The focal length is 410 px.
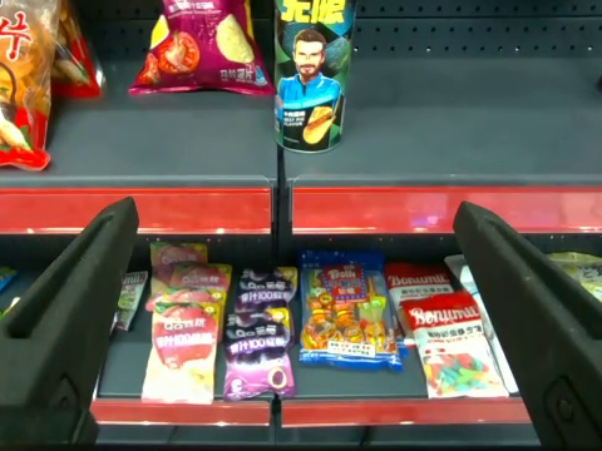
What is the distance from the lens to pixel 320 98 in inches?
13.81

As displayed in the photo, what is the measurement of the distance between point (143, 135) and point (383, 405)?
1.671ft

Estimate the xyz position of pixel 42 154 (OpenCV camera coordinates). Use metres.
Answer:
(-0.224, -0.061, 0.342)

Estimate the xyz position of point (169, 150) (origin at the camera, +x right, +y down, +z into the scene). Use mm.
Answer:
(-121, -69, 374)

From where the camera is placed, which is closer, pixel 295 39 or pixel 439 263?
pixel 295 39

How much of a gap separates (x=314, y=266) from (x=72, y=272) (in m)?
0.676

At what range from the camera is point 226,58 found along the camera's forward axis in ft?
1.492

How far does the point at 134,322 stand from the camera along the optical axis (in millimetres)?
695

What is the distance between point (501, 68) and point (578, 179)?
0.267 m

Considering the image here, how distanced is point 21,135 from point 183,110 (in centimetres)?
16.0

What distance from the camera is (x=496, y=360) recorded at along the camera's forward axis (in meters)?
0.672

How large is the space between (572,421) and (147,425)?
2.275 feet

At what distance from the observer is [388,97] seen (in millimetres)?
488

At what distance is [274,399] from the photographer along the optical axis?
0.619 meters

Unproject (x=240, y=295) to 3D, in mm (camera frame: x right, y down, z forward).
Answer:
(-108, 123, 725)

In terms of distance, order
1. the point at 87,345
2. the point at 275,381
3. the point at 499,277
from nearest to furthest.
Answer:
the point at 87,345
the point at 499,277
the point at 275,381

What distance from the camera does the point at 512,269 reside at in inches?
3.97

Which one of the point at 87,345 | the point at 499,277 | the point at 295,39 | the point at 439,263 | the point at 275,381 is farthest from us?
the point at 439,263

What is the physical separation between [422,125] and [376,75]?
13.5 centimetres

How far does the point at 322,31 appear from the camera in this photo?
1.043 ft

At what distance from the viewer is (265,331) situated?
679mm

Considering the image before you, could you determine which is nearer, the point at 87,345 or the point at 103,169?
the point at 87,345
